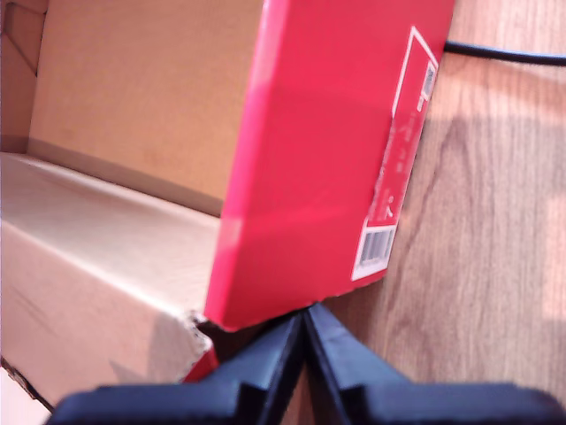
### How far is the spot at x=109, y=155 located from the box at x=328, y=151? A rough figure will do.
21 cm.

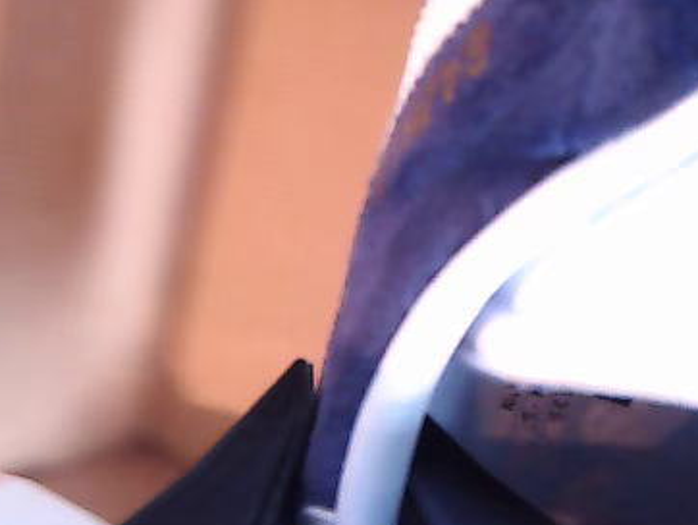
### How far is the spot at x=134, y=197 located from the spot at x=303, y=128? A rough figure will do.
8 cm.

